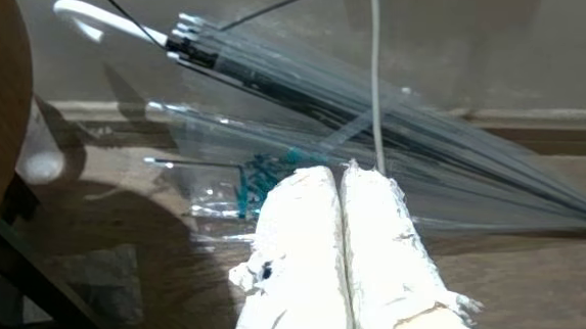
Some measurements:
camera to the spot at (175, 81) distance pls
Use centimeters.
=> 80.1
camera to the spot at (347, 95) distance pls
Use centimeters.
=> 69.7
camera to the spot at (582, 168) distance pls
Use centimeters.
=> 84.8
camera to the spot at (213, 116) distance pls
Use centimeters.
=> 73.0
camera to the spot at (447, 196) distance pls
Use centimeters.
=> 75.2
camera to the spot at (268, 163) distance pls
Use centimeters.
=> 72.6
